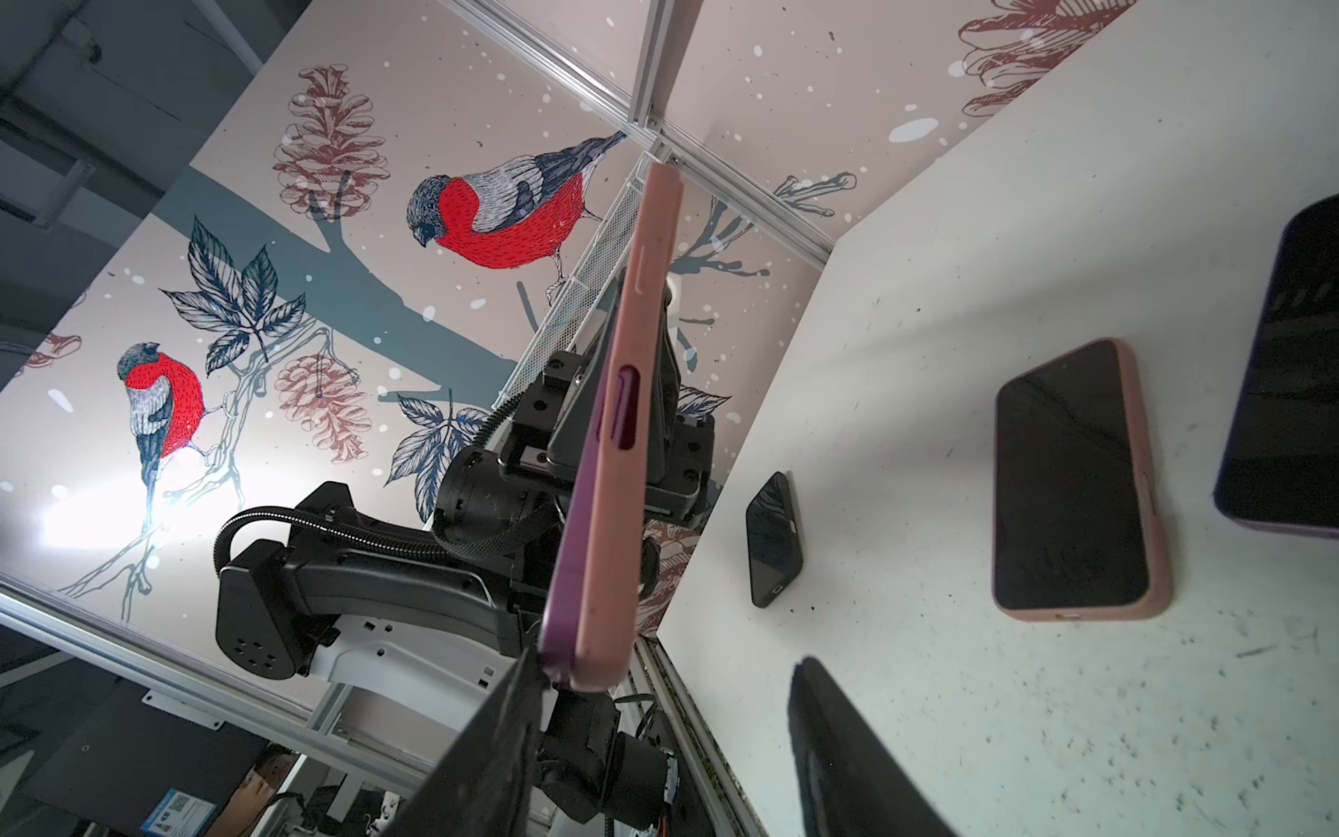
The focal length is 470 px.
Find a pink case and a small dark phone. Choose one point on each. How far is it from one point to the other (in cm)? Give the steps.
Pink case: at (607, 632), depth ≈ 9.0 cm
Small dark phone: at (769, 518), depth ≈ 53.6 cm
Offset across the image ≈ 14.8 cm
Depth offset = 53.6 − 9.0 = 44.6 cm
Distance = √(offset across the image² + depth offset²) = √(14.8² + 44.6²) = 47.0 cm
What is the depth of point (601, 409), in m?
0.109
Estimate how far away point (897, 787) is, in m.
0.062
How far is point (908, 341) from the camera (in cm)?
47.4
